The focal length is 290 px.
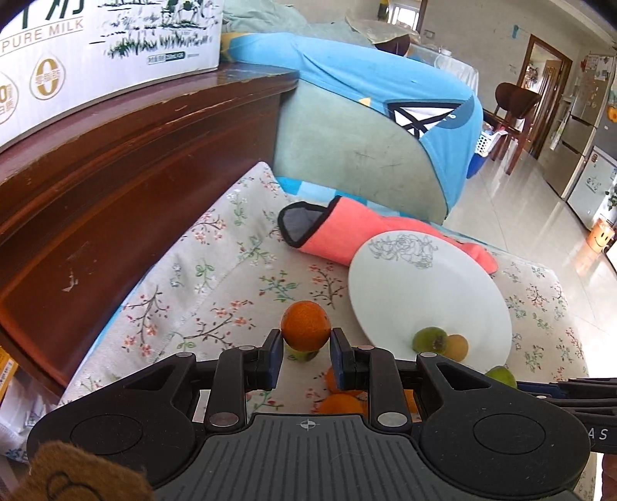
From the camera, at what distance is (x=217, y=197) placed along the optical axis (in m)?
0.322

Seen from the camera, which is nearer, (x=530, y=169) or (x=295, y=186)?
(x=295, y=186)

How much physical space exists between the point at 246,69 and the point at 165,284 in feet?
0.979

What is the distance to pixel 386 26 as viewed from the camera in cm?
140.9

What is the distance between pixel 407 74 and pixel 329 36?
86.5 cm

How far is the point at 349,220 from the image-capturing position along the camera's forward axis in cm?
33.5

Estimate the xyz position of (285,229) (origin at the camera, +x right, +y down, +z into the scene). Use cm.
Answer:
(-2.9, -4.7, 35.8)

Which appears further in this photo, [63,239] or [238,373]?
[63,239]

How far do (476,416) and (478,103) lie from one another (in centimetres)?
44.4

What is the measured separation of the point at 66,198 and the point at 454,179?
0.476 metres

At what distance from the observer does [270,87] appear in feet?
0.990

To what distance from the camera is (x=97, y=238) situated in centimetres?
16.9

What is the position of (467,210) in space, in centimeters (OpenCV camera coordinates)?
(78.3, -27.5, 125.3)

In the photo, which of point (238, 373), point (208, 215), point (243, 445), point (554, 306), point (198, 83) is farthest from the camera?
point (554, 306)

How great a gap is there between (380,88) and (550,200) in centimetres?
277.3

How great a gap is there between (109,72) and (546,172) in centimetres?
399.5

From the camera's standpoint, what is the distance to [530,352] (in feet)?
0.881

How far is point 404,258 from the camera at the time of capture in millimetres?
328

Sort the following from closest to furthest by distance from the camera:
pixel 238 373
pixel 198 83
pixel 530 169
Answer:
pixel 238 373 → pixel 198 83 → pixel 530 169

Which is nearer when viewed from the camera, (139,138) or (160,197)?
(139,138)

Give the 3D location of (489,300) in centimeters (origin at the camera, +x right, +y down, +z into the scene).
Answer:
(22.1, 4.1, 30.1)

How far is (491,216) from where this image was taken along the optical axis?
1280 millimetres

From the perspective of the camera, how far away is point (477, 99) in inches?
12.75
